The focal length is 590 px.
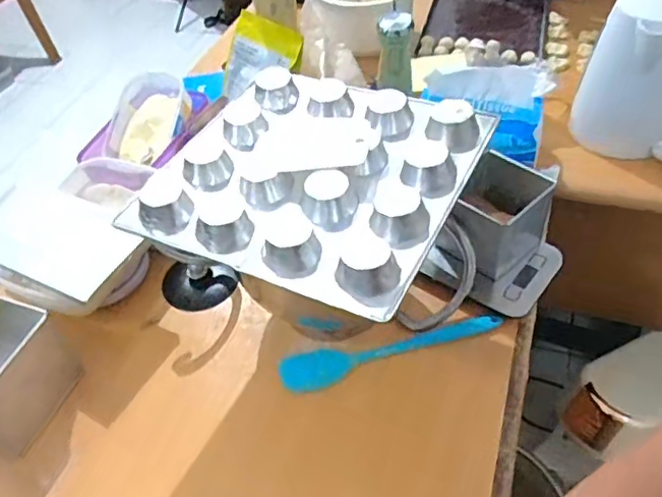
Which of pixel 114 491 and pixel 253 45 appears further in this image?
pixel 253 45

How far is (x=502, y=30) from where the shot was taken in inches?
50.84

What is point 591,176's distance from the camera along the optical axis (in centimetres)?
89.0

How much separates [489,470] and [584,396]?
16.07 inches

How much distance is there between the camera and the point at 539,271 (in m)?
0.741

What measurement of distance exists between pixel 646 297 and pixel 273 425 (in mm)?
877

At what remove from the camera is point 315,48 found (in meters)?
0.921

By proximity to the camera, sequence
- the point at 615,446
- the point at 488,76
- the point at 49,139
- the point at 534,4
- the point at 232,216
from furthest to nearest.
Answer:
the point at 49,139
the point at 534,4
the point at 615,446
the point at 488,76
the point at 232,216

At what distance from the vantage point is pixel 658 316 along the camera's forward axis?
1.233 m

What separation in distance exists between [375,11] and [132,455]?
825mm

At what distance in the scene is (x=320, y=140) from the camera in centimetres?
62.5

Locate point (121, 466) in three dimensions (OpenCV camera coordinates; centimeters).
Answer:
(-22.8, 23.7, 63.3)

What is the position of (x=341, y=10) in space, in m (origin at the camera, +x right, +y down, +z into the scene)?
(0.018, -0.429, 1.066)

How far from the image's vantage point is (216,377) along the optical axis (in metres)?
0.698

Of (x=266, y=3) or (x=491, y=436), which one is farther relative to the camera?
(x=266, y=3)

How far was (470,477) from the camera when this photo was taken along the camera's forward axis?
0.631m

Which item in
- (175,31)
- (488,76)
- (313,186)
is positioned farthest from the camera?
(175,31)

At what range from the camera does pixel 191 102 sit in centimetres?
97.2

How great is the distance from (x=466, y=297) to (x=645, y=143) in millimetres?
427

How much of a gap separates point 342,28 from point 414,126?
0.531 meters

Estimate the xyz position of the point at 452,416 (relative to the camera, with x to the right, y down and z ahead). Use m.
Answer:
(0.134, 0.186, 0.661)

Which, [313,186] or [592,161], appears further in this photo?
[592,161]

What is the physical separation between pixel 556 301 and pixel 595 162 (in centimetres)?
47.7
